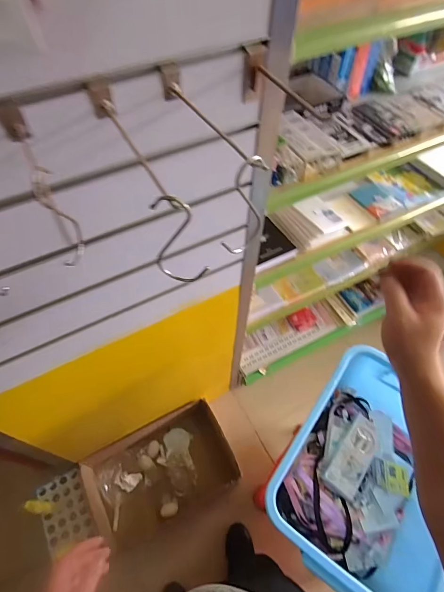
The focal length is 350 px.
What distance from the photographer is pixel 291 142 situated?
0.71 m

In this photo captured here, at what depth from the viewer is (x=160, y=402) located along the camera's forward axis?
133.6 centimetres

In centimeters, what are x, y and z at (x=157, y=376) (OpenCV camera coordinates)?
(-23.5, 29.2, 125.6)

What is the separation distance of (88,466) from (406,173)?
1502 millimetres

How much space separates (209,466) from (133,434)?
315 millimetres

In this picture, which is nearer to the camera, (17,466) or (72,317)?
(72,317)

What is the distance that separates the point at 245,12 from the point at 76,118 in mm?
226

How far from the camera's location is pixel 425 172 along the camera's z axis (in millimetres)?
1123

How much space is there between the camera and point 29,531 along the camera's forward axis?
1.32 metres

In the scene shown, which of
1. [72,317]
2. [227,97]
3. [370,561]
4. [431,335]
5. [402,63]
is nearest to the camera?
[431,335]

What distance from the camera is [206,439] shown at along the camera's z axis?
1.34 metres

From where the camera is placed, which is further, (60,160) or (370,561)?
(370,561)

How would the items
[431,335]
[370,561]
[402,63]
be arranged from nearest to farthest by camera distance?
[431,335] → [370,561] → [402,63]

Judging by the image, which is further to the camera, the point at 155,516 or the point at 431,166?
the point at 155,516

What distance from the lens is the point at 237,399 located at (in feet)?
4.83

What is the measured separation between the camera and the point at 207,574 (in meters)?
1.18

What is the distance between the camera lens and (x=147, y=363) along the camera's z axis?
3.932 feet

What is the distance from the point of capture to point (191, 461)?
133.4cm

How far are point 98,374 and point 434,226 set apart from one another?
1378mm

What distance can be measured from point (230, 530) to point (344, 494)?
24.33 inches

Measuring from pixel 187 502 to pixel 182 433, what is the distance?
0.784ft

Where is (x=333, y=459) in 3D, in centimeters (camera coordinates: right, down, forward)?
(27.8, 40.8, 86.3)

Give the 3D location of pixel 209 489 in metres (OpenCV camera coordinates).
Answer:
(-0.045, 0.717, 1.285)
